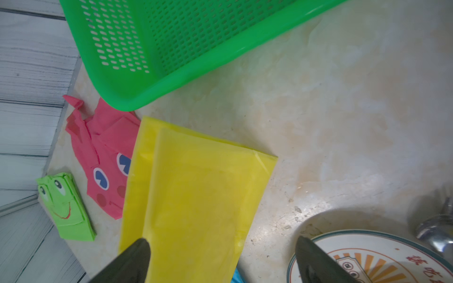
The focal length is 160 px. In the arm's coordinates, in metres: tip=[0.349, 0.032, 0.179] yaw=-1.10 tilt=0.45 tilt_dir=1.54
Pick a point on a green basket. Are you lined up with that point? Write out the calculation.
Green basket: pixel (148, 44)
Going straight down, the gripper lands at: (265, 160)
Gap right in the image ≈ -0.202 m
Gap up in the image ≈ 0.162 m
Image right, in the arm's axes = (cos(yaw), sin(yaw)) = (cos(-1.10), sin(-1.10)) = (0.454, -0.891)
Image up, in the arm's axes = (-sin(yaw), cos(yaw)) = (0.891, 0.454)
Move = gap right × image right + gap up × image up = -0.202 × (0.454, -0.891) + 0.162 × (0.891, 0.454) = (0.053, 0.254) m
Goal = tip + move = (0.349, 0.032) + (0.053, 0.254) = (0.402, 0.286) m
Distance to move = √(0.053² + 0.254²) = 0.259 m
Lined up (within 0.02 m)? 0.259 ≥ 0.02, so no
